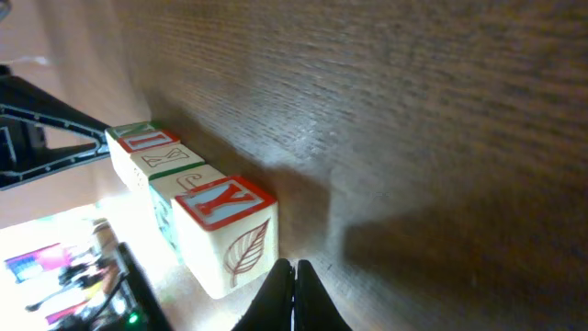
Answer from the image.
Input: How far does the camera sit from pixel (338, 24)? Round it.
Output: 0.07 m
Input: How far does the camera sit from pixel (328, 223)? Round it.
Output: 0.09 m
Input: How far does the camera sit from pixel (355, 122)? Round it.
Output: 0.07 m
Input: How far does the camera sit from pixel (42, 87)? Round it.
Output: 0.68 m
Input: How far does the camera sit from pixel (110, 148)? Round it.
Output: 0.19 m
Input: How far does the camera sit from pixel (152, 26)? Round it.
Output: 0.16 m
